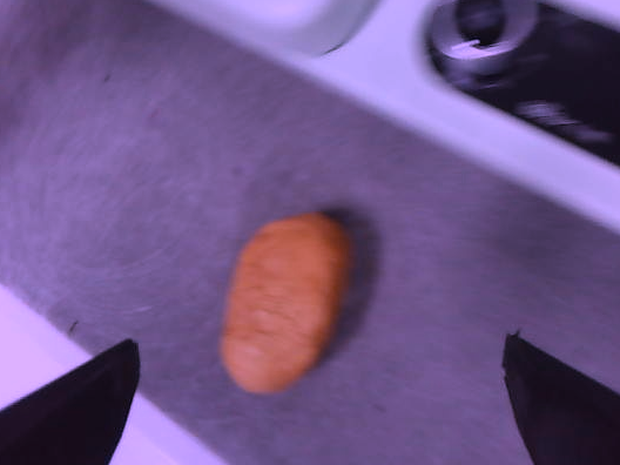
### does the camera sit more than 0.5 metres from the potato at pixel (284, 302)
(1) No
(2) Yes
1

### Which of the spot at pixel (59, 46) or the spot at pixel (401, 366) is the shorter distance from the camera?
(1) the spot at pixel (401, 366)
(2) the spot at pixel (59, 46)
1

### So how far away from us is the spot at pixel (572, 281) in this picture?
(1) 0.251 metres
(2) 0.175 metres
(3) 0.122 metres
1

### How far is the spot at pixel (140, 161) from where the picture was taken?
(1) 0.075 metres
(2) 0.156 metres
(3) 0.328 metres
3

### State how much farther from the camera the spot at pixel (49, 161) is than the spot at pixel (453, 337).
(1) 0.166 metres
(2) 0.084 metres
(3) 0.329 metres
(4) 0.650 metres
2

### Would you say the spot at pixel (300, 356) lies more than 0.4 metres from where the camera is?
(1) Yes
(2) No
2

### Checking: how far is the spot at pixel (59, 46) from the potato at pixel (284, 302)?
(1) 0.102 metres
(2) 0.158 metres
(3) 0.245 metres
3

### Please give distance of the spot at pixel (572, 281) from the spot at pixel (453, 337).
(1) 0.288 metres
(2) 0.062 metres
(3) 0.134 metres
2

